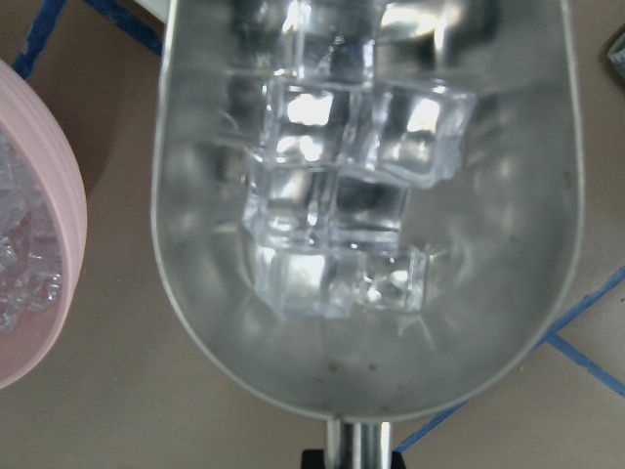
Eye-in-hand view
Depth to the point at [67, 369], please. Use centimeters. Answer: Maybe 34.8 centimeters.
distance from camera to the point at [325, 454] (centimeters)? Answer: 12.8 centimeters, roughly.
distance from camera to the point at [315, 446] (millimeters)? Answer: Maybe 404 millimeters.
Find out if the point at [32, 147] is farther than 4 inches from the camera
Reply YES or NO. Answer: YES
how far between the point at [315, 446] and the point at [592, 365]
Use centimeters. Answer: Somewhere around 24.6 centimeters.
